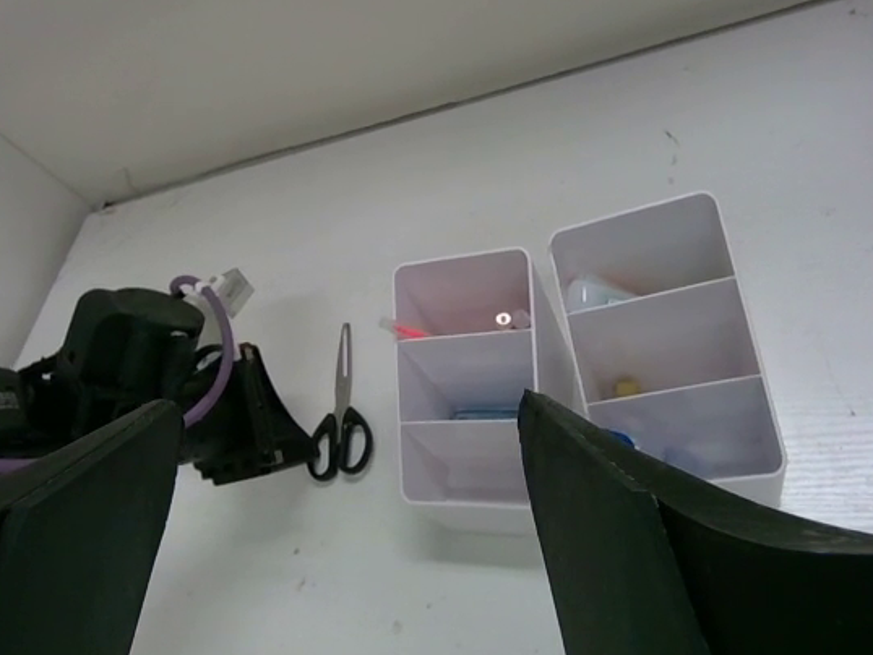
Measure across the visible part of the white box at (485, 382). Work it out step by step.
Real size: about 18.8 cm
Opposite edges: (480, 253), (491, 531)
Size in pixels = sqrt((491 - 480)^2 + (531 - 253)^2) = 278 px
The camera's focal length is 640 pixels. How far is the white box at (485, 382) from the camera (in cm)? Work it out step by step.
Depth = focal length * real size / size in pixels = 640 * 18.8 / 278 = 43.3 cm
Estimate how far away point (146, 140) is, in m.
0.877
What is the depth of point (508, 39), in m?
0.655
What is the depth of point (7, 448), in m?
0.346
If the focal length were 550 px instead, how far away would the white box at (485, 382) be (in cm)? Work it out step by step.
Depth = focal length * real size / size in pixels = 550 * 18.8 / 278 = 37.2 cm
